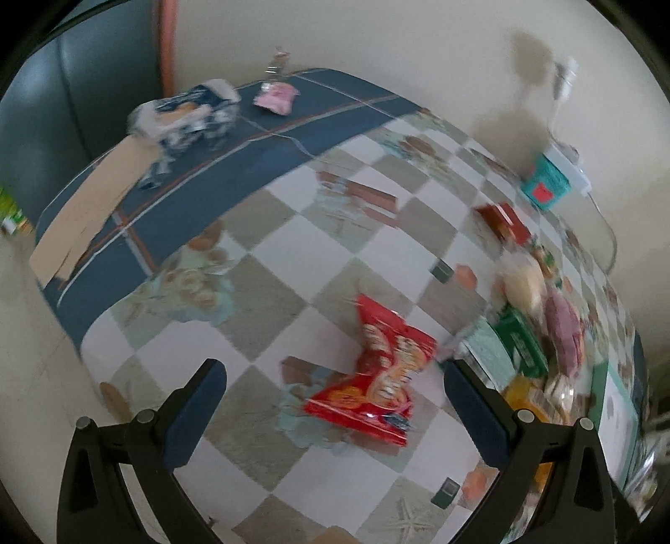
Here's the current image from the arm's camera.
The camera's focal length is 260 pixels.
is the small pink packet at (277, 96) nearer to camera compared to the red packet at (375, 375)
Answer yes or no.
no
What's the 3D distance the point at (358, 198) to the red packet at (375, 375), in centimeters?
18.6 cm
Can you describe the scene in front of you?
I'm looking down at a table with a checkered cloth that has a dark blue section at the far left, and a shiny red snack packet lies near the middle. A cluster of colourful packets and other items sits along the right side, while a crumpled blue-and-white wrapper, a strip of brown cardboard and a small pink item are toward the upper left. A pale wall with a white cable and a teal item against it is behind the table.
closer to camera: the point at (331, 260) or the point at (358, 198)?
the point at (331, 260)
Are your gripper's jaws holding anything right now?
No, the jaws are open with nothing held between them.
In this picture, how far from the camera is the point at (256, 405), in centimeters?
15.0 cm
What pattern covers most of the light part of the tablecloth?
It has a grey and white checkered diamond pattern.
